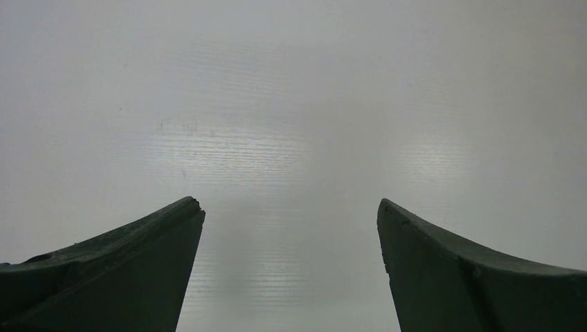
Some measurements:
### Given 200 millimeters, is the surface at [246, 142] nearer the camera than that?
no

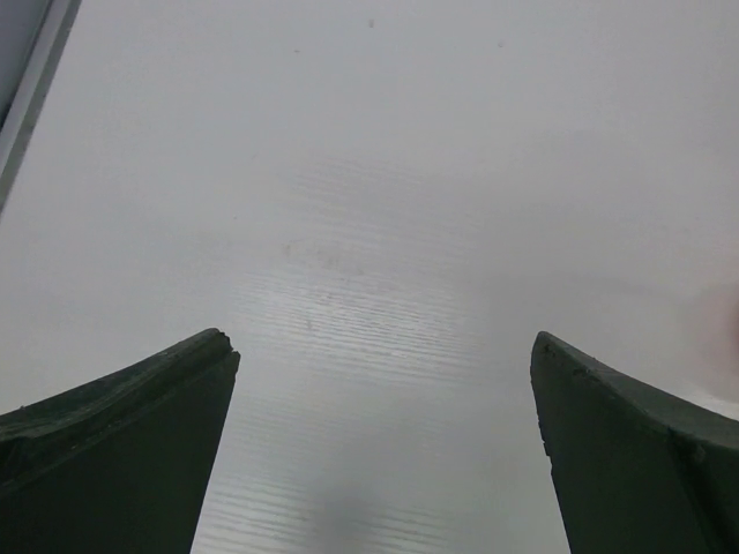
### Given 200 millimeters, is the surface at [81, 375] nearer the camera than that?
no

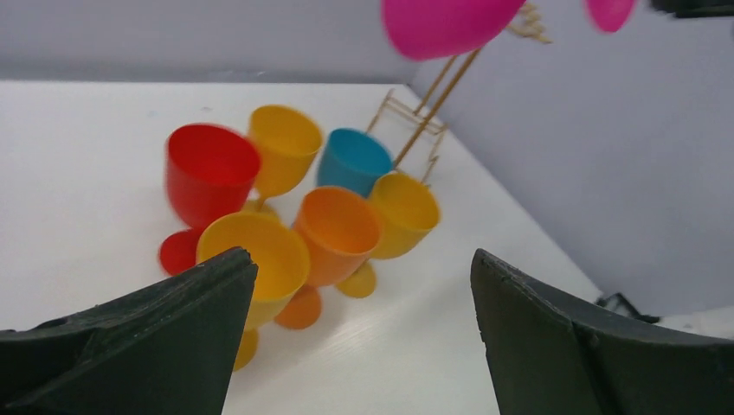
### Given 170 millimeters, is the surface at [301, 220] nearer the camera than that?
no

